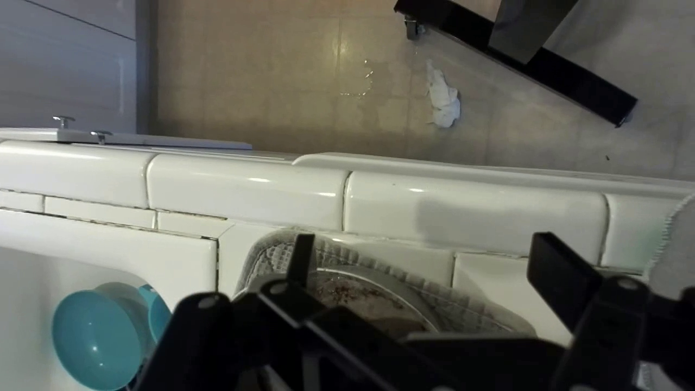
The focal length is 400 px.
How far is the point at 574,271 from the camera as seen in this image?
0.421ft

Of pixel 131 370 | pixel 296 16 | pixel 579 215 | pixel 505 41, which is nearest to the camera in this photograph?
pixel 579 215

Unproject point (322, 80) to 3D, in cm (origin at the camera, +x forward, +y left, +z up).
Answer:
(124.9, 8.6, 37.0)

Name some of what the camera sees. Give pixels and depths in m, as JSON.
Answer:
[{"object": "pot", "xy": [374, 301], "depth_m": 0.243}]

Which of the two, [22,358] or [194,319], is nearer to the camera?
[194,319]

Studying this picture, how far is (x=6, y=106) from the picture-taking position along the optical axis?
0.960 metres

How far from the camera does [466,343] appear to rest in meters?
0.094

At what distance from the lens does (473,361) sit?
8.9cm

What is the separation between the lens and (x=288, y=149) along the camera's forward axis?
1310 mm

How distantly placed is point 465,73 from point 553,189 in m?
0.961

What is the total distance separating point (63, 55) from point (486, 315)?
4.241 ft

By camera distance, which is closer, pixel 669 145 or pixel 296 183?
pixel 296 183

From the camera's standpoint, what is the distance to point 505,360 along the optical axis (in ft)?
0.291

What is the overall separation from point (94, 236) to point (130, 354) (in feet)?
0.980

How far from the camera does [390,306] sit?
0.241 metres

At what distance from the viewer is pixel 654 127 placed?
100.1 centimetres

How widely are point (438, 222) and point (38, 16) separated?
4.085 ft

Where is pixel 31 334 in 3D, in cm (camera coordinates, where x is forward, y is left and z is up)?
(57.3, 45.9, -19.5)
